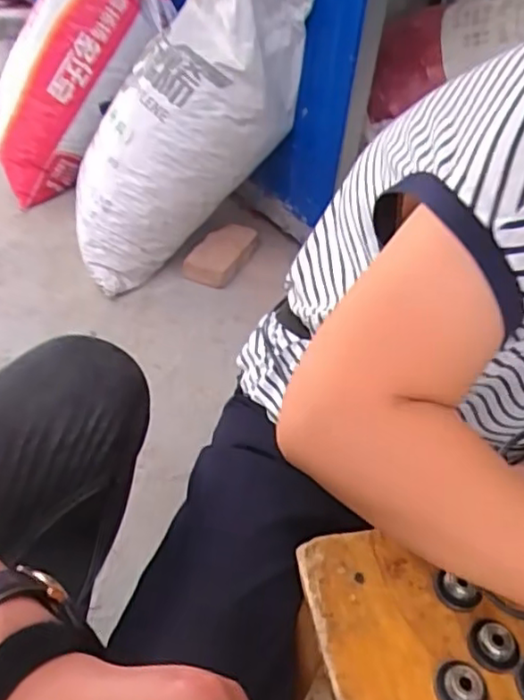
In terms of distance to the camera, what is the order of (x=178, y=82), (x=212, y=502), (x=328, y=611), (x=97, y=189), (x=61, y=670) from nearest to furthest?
(x=61, y=670) < (x=328, y=611) < (x=212, y=502) < (x=178, y=82) < (x=97, y=189)

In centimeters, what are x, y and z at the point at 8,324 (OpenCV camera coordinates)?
(-54.3, -5.6, 133.0)

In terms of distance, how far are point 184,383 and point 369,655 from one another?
87.4cm

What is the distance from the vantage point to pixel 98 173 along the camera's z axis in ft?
4.553

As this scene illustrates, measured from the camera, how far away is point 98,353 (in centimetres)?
54.6

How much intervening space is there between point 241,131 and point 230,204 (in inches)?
14.98

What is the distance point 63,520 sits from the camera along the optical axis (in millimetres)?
518

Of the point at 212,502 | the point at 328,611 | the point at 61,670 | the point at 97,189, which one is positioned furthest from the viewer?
the point at 97,189

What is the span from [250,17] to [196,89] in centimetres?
18.8

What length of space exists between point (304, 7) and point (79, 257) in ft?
2.378

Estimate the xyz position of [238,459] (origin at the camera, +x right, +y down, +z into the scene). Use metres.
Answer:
(-0.023, 0.108, 0.635)

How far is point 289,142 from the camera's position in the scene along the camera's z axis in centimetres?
140.4

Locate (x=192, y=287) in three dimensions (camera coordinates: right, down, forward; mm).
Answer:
(-165, -148, 1478)

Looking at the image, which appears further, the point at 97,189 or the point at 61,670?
the point at 97,189

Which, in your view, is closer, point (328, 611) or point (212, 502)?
point (328, 611)

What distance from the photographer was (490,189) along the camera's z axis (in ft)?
1.210

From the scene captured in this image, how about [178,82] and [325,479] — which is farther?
[178,82]

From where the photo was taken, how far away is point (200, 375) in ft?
4.184

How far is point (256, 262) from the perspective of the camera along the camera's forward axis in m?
1.525

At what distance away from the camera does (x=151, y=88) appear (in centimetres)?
128.0

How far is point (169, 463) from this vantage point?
1122 millimetres

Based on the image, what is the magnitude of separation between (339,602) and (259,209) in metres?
1.318

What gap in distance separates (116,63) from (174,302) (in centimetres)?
62.4
